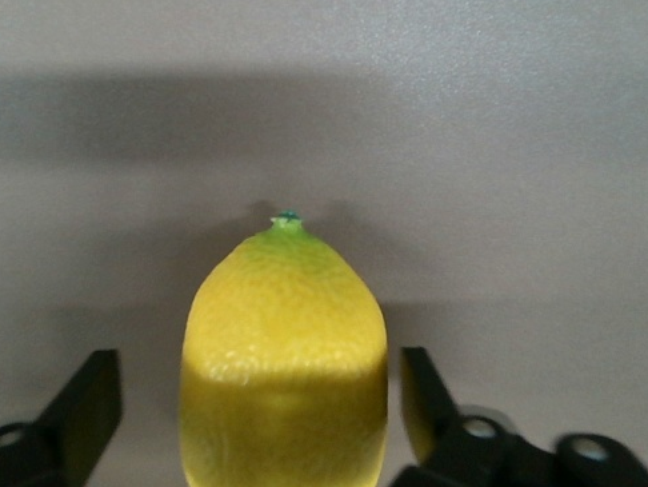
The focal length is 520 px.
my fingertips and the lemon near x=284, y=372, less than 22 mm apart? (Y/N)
N
